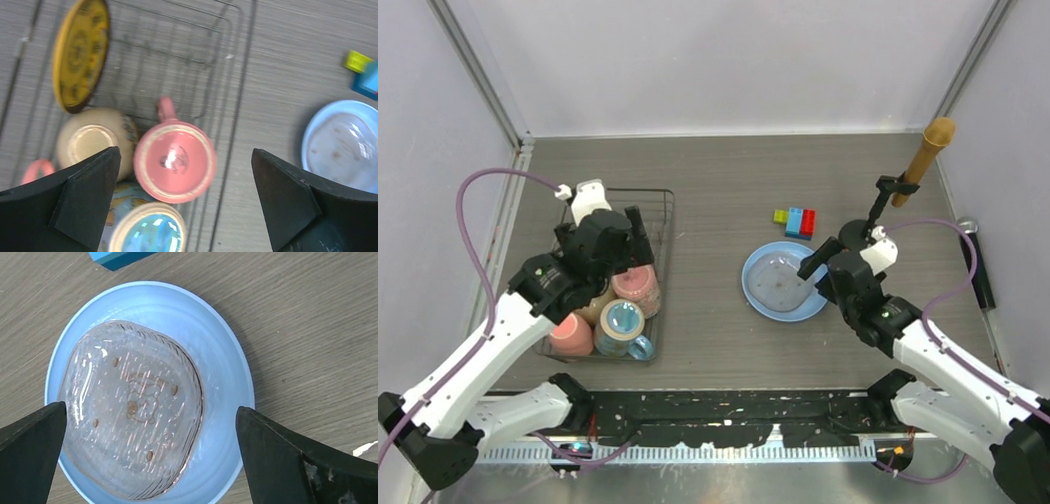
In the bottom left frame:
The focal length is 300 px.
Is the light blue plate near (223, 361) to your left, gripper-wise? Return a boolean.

false

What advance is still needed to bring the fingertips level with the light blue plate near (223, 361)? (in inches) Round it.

around 3 in

